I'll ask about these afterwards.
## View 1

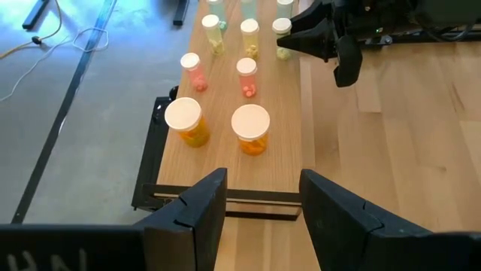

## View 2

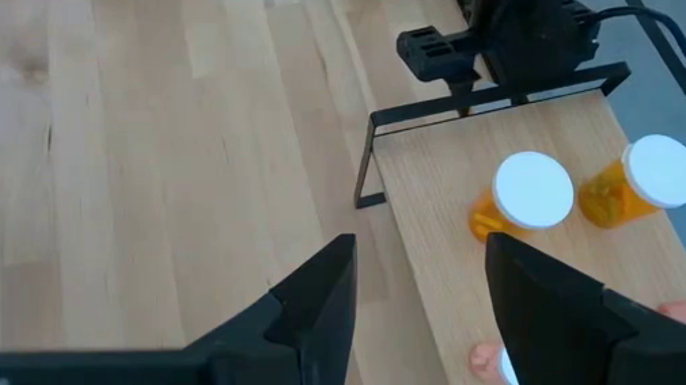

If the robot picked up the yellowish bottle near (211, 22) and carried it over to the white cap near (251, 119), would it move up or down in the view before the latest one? down
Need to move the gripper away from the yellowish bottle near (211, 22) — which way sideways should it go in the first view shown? right
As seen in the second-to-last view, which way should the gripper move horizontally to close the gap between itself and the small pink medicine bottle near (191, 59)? left
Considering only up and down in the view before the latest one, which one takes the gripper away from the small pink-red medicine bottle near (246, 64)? down
